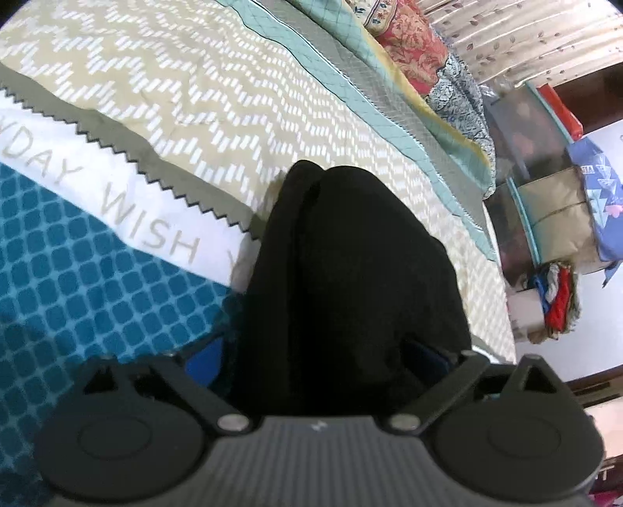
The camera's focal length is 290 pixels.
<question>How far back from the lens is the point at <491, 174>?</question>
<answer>80.3 cm</answer>
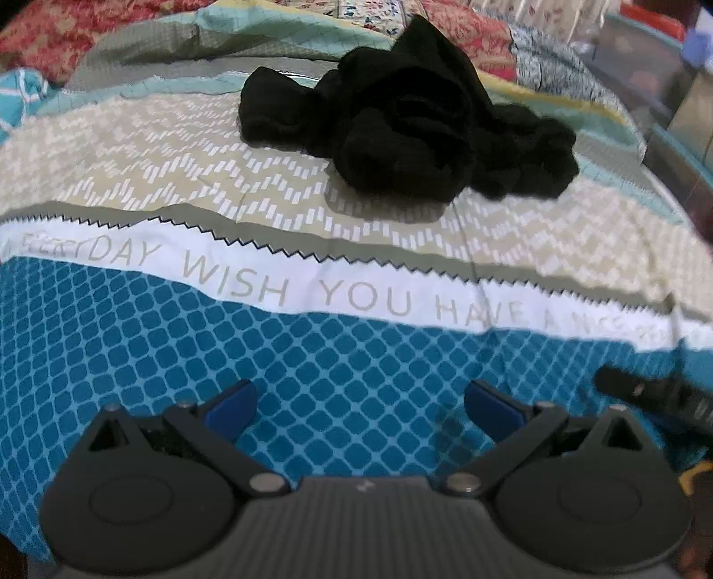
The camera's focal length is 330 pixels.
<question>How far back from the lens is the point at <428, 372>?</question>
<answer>17.2 cm</answer>
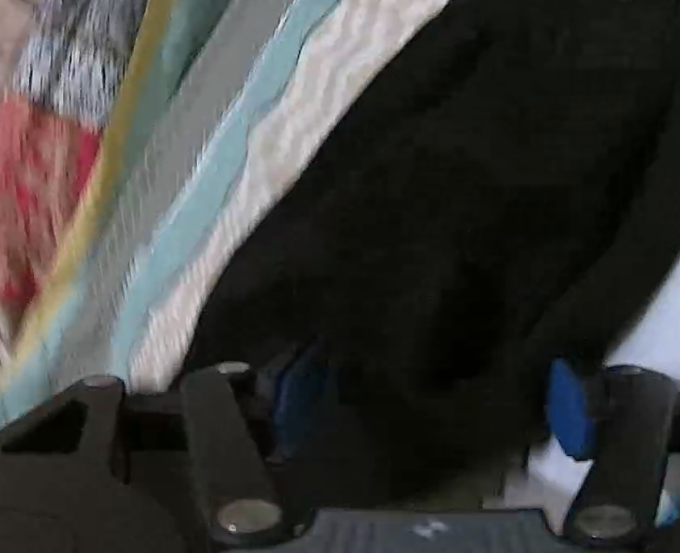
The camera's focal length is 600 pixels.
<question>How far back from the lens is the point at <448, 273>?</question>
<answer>14.6 cm</answer>
